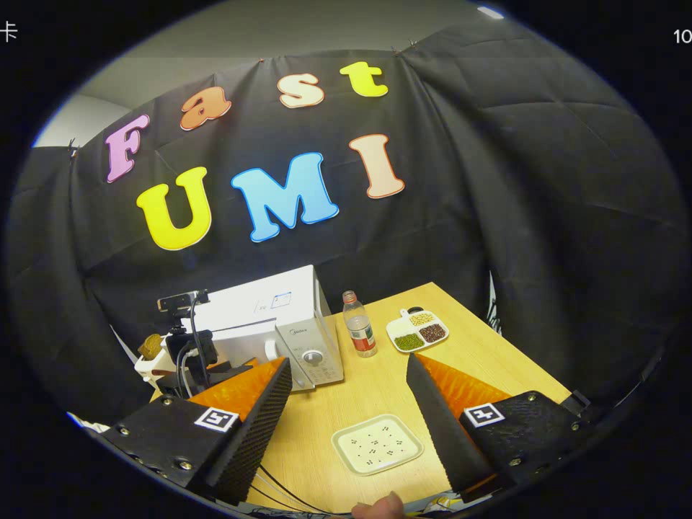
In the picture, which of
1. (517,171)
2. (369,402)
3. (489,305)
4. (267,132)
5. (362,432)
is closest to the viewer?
(362,432)

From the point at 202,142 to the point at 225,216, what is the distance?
0.364 meters

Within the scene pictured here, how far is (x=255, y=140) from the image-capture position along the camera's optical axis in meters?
0.691

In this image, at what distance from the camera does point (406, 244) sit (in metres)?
0.877

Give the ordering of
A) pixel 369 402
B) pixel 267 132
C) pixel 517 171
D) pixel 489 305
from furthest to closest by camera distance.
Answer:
1. pixel 489 305
2. pixel 267 132
3. pixel 517 171
4. pixel 369 402

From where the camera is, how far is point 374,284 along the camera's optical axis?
34.89 inches

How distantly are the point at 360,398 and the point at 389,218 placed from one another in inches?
26.99

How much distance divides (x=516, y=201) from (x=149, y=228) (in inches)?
52.88

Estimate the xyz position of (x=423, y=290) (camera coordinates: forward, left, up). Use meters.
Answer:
(0.835, -0.295, -0.131)

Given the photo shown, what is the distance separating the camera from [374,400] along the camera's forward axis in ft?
1.399

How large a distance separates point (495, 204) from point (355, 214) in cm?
52.4

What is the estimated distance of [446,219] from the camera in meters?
0.874

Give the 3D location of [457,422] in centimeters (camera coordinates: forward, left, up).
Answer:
(6.3, -4.6, -7.6)

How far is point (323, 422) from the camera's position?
1.274 ft

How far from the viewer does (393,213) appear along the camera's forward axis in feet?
2.777

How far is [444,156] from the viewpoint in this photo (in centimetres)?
80.0

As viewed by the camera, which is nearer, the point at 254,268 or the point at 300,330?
the point at 300,330

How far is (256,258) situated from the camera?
0.784 m

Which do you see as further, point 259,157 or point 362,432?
point 259,157

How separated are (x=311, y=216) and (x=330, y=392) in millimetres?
631

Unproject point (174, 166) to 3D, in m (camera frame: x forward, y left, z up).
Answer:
(0.629, 0.652, 0.409)

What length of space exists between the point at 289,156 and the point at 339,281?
55.8 centimetres

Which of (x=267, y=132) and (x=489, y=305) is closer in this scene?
(x=267, y=132)
